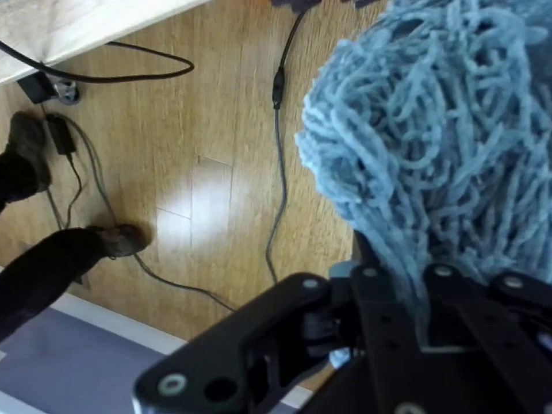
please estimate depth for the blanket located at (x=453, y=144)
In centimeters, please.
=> 13.3 cm.
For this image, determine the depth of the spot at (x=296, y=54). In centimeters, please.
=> 107.3 cm.
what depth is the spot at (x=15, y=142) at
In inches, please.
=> 63.9 in.
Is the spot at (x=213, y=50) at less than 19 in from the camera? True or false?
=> False.
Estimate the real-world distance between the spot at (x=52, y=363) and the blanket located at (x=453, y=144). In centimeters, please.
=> 209.8 cm.
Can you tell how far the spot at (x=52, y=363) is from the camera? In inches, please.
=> 72.9 in.
